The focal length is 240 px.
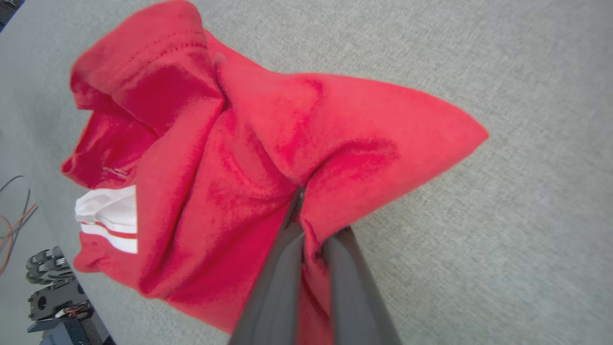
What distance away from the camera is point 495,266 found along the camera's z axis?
0.379 ft

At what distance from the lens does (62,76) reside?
0.784ft

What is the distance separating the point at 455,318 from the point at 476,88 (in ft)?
0.420

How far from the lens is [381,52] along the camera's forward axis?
0.156m

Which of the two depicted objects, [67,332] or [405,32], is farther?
[67,332]

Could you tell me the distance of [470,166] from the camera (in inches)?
5.05

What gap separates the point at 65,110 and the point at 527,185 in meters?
0.381

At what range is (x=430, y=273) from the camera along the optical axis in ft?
0.397

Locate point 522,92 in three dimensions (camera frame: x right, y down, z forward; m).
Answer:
(0.127, -0.046, 0.133)

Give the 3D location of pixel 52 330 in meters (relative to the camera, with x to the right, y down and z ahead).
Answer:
(-0.432, 0.274, 0.372)

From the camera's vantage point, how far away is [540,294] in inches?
4.28

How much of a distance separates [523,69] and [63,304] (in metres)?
0.681

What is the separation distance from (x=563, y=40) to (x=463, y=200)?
4.94 inches

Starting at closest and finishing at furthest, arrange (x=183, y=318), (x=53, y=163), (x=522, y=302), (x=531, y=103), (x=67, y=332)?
(x=522, y=302)
(x=531, y=103)
(x=183, y=318)
(x=53, y=163)
(x=67, y=332)

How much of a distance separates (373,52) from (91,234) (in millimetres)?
233

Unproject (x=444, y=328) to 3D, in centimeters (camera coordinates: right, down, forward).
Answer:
(7.0, 7.9, 11.5)

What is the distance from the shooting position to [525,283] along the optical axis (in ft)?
0.364

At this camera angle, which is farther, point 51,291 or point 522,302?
point 51,291

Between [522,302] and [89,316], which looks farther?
[89,316]

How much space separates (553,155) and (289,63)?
16.8 cm

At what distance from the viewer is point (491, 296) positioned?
11.3cm

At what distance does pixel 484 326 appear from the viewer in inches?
4.37

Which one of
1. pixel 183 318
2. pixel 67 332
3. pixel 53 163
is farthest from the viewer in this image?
pixel 67 332
